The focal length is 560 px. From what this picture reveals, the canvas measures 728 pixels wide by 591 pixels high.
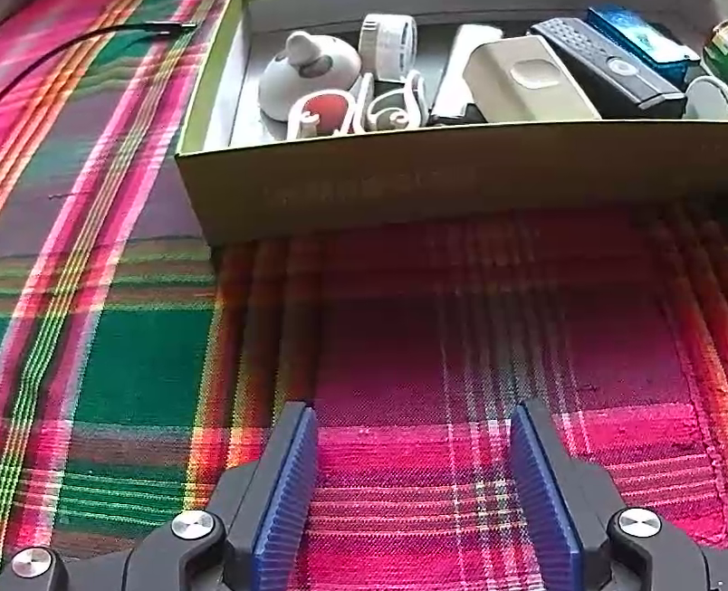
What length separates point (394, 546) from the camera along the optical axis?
0.113 metres

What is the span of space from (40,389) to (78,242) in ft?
0.194

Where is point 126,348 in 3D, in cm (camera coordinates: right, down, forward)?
(-6.9, 1.6, 15.1)

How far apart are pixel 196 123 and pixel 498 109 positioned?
0.311 feet

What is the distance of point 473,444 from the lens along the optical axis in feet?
0.414

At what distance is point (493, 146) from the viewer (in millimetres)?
144

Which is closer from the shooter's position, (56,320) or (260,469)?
(260,469)

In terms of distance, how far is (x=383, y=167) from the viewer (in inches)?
5.84

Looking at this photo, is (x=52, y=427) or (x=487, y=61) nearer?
(x=52, y=427)

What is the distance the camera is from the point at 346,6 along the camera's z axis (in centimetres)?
24.6

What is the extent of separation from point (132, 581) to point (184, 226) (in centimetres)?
13.1

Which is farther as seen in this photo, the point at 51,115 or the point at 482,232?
the point at 51,115

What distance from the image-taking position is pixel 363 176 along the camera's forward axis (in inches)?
5.91

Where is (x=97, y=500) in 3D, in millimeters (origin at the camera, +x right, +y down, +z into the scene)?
(-68, 52, 124)

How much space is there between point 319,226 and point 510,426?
0.080 m

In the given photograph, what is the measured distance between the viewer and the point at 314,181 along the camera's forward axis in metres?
0.151

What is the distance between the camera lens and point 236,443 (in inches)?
5.19

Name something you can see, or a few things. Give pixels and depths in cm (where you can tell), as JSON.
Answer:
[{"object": "white round gadget", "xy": [306, 75], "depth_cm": 19.3}, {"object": "plaid cloth", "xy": [430, 347], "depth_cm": 14.3}, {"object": "black cable", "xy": [39, 61]}, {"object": "box", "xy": [502, 183], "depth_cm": 15.5}, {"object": "white reel", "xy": [387, 42], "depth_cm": 19.8}]
